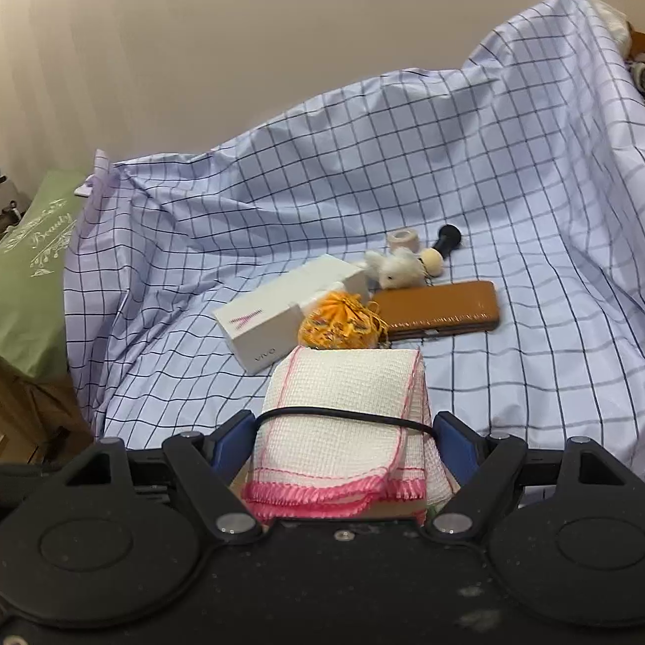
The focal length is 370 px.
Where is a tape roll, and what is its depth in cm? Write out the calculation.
Position in the image: (407, 238)
Edges: (387, 240), (419, 240)
Size in pixels = 419 - 387 = 32 px
True size ~ 4.8 cm
Depth = focal length * true size / size in pixels = 370 * 4.8 / 32 = 55.5 cm
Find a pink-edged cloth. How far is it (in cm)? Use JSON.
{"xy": [313, 467], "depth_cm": 10.9}
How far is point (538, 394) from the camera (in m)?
0.29
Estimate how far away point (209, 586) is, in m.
0.04
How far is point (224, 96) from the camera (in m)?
0.56
